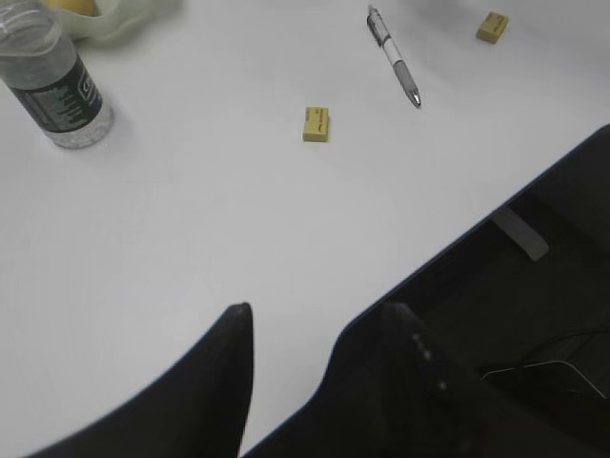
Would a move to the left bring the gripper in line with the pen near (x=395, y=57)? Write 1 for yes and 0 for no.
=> 0
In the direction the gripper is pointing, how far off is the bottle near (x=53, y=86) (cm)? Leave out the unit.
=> 27.0
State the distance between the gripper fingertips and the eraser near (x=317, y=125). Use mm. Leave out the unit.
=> 316
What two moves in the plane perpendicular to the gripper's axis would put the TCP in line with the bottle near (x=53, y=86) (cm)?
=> left: 19.6 / up: 3.3
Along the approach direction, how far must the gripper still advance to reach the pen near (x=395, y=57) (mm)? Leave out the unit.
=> 397
